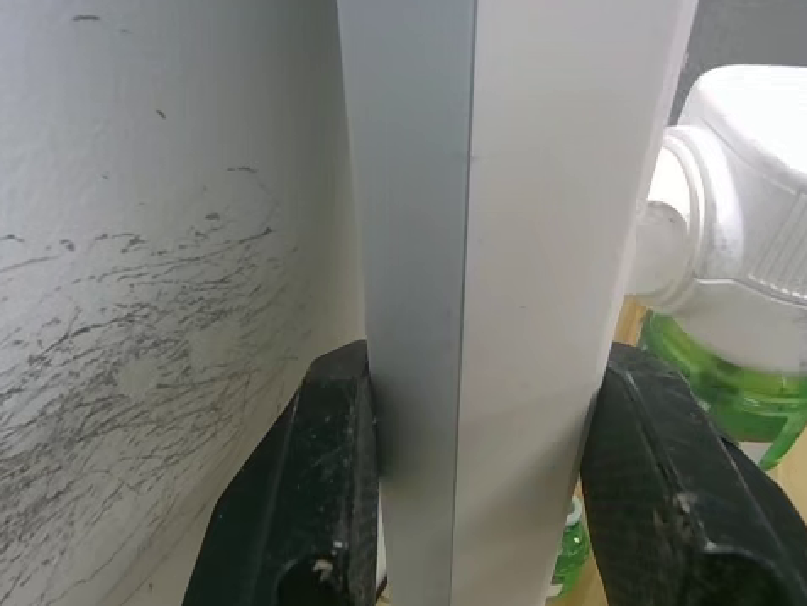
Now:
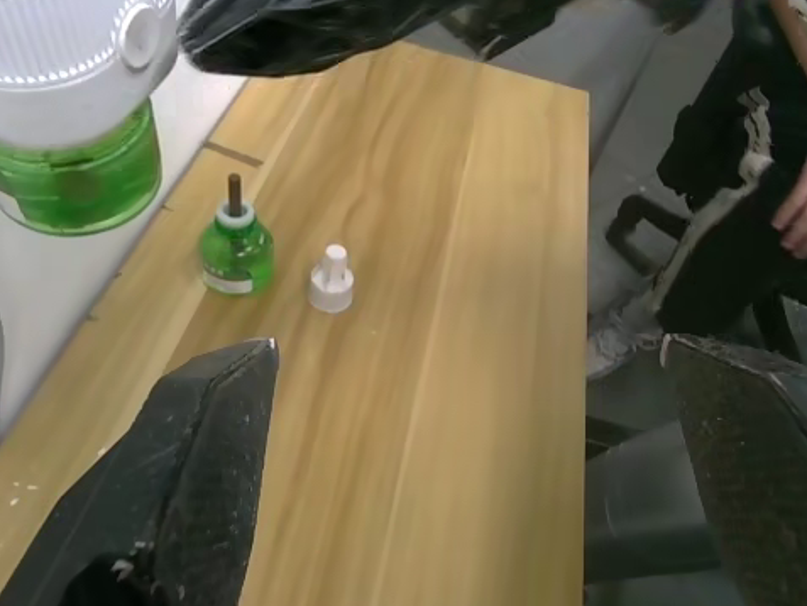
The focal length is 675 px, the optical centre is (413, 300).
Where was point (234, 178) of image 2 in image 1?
hidden
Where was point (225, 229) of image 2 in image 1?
hidden
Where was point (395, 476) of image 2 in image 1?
out of view
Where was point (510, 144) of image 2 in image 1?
out of view
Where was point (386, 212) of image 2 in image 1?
hidden
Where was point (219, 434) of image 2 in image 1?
on the gripper
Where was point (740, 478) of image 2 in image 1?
on the gripper
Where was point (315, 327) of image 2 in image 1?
out of view
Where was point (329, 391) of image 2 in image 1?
out of view
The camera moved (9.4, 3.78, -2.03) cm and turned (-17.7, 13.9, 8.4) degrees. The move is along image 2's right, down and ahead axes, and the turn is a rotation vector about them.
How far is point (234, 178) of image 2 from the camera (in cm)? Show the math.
Match in image 1: hidden, so can't triangulate
Depth by eye: about 36.2 cm
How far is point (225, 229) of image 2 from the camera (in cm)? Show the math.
Match in image 1: hidden, so can't triangulate
Depth by eye: about 36.9 cm
